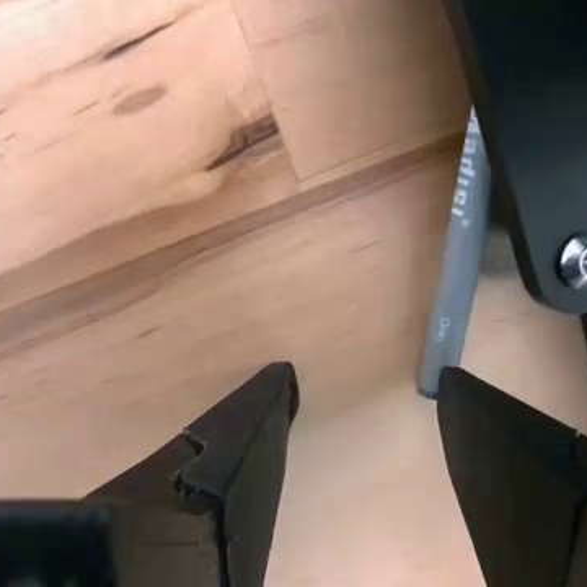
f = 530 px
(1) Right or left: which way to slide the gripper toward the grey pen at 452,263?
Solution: Going by the photo, right.
